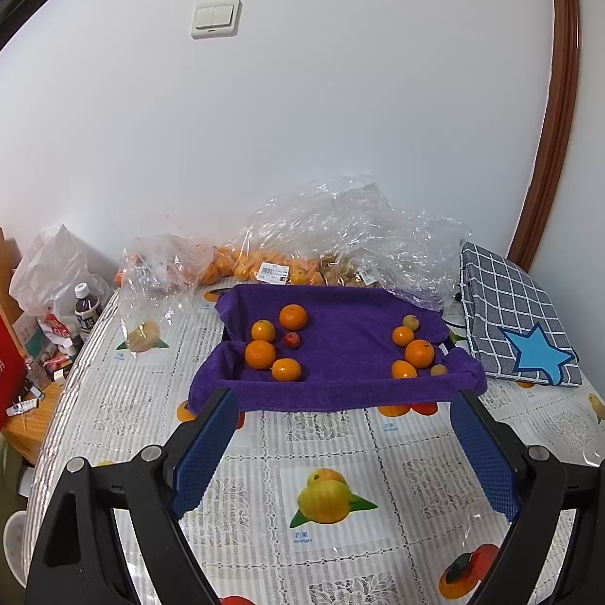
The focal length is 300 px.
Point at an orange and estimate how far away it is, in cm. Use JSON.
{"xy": [258, 353], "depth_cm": 36.5}
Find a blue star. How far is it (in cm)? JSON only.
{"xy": [534, 349], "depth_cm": 46.3}
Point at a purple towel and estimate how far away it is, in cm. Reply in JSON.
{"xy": [345, 355], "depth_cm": 42.3}
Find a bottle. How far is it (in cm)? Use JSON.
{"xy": [88, 305], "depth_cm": 40.5}
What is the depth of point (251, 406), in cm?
32.5
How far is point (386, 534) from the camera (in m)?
0.229
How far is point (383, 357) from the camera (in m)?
0.430
